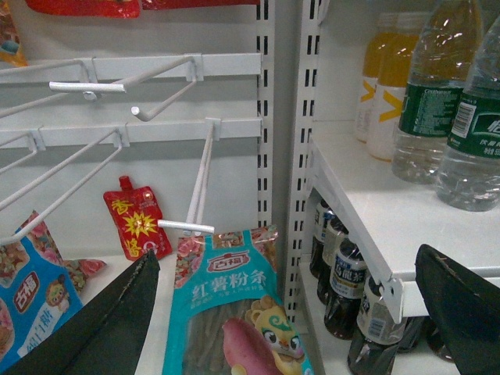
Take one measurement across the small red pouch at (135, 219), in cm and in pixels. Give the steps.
Real span ~ 8.9 cm
Endpoints: (116, 226), (161, 210)
Span in the image = sqrt((161 - 116)**2 + (226 - 210)**2) = 48 px
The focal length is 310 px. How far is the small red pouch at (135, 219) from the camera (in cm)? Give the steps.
Distance from the camera = focal length * real span / span in the image = 310 * 8.9 / 48 = 57.5 cm
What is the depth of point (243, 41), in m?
0.47
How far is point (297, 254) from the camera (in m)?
0.69
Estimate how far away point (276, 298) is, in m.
0.48
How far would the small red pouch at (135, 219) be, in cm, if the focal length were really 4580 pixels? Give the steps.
Distance from the camera = focal length * real span / span in the image = 4580 * 8.9 / 48 = 849.2 cm
